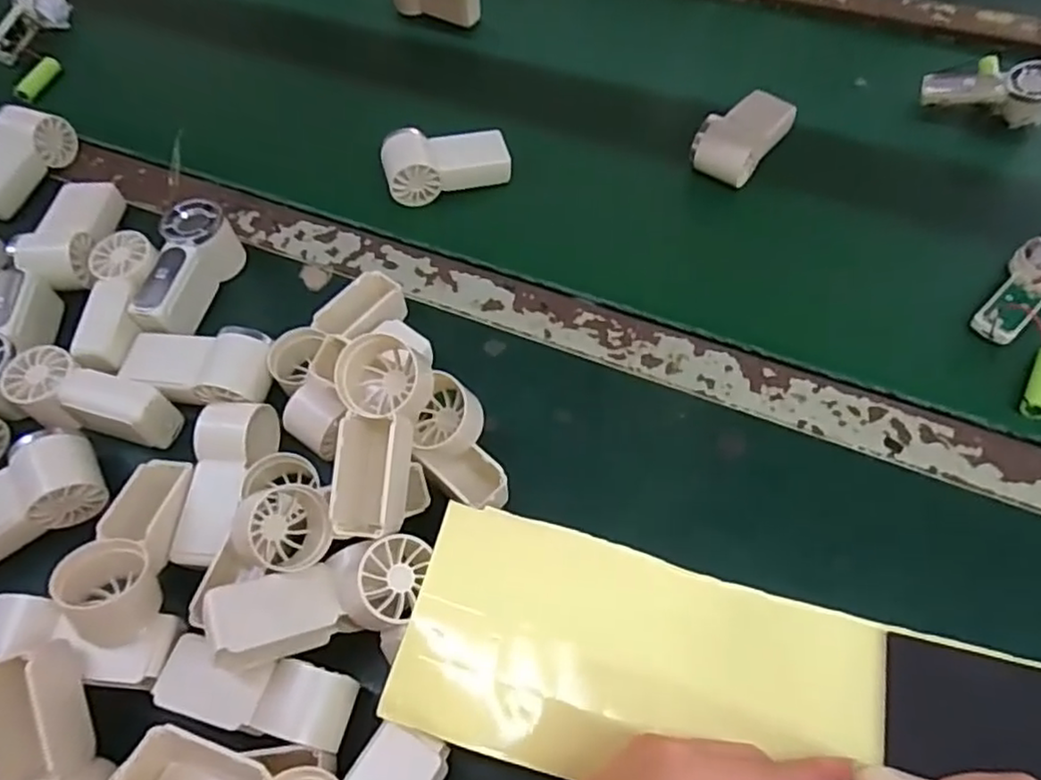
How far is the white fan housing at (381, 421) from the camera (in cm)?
32.6
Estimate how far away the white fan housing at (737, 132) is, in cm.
51.3
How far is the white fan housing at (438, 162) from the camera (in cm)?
52.7
